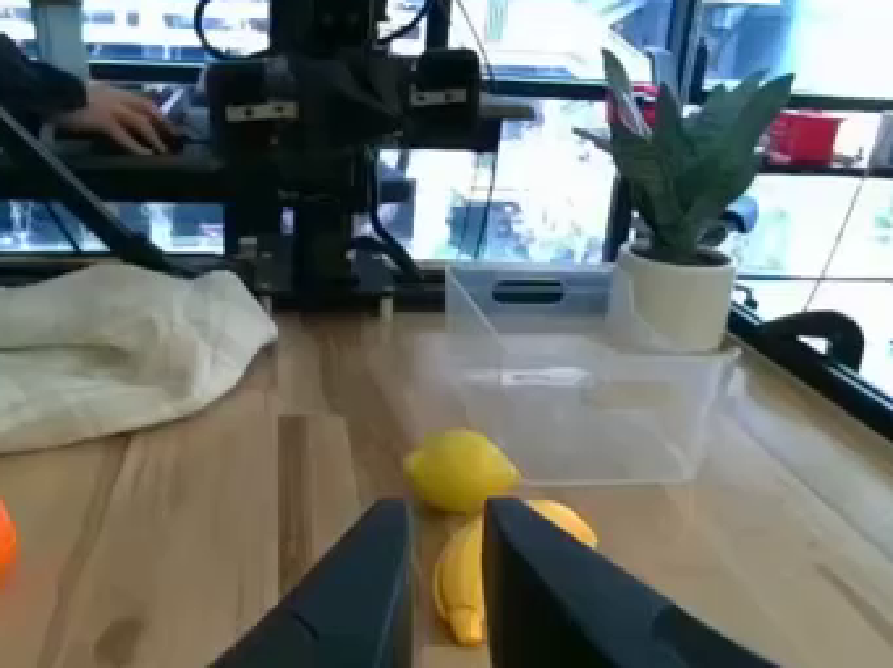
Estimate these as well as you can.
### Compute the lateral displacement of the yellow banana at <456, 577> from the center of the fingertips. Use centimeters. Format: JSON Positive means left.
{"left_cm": -2.4}

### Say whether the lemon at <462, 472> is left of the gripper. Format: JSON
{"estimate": false}

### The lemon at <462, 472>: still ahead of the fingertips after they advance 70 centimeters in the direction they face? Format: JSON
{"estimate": false}

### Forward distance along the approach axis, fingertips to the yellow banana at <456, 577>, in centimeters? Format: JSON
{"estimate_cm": 21.9}

